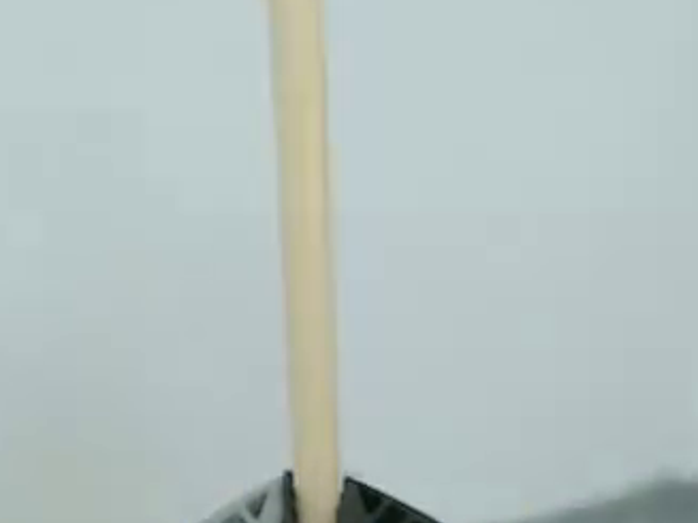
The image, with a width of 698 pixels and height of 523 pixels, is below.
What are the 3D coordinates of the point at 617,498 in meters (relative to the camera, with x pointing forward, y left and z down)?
(0.676, -0.194, 0.170)

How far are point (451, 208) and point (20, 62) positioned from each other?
21.4 cm

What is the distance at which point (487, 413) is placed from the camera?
555 millimetres

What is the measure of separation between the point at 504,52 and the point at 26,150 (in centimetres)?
22.0

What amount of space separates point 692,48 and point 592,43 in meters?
0.074

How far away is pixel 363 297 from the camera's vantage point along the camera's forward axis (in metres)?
0.470

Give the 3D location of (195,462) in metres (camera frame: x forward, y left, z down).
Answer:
(0.451, 0.073, 0.095)

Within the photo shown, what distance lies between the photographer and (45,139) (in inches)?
14.13

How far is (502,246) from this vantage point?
19.93 inches

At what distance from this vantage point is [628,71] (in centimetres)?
50.2

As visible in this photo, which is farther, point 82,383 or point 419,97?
point 419,97

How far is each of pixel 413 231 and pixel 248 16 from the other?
136mm

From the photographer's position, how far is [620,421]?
633 millimetres

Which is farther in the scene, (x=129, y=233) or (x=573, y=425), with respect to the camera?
(x=573, y=425)

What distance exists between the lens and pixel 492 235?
499mm

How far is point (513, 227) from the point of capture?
0.505 m

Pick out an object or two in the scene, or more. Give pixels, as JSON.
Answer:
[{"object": "chopstick", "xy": [302, 154]}]

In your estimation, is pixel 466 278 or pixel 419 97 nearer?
pixel 419 97
